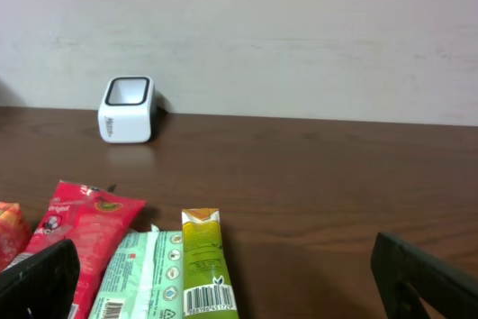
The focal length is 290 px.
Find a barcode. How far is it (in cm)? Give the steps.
Location: (207, 297)
Endpoints: (184, 301), (233, 295)
Span in pixels = √((233 − 184)² + (301 − 295)²) = 49 px
Real span ≈ 3.4 cm
Depth = focal length × real span / span in pixels = 290 × 3.4 / 49 = 20.1 cm
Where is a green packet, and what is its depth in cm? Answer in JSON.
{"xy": [141, 286], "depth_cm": 24.8}
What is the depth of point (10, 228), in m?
0.285
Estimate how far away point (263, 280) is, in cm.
27.8
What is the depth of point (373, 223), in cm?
34.1
